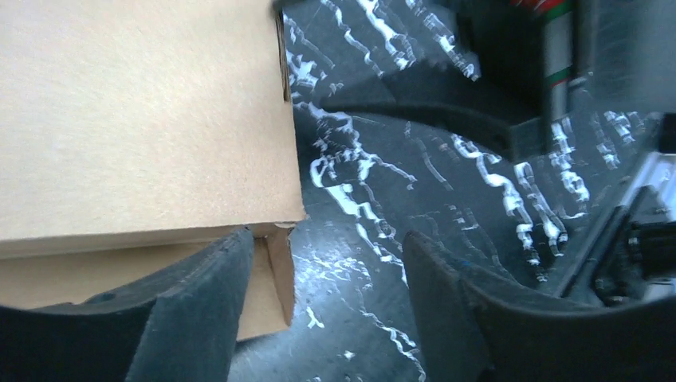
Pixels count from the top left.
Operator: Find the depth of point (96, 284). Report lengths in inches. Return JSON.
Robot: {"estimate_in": 6.4}
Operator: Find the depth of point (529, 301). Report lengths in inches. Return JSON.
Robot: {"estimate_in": 2.8}
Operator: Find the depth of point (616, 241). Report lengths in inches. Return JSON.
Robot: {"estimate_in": 15.3}
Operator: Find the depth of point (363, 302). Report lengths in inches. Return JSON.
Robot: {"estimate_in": 9.4}
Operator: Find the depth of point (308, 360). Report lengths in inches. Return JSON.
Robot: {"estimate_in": 8.4}
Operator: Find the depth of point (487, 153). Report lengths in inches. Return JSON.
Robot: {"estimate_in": 12.8}
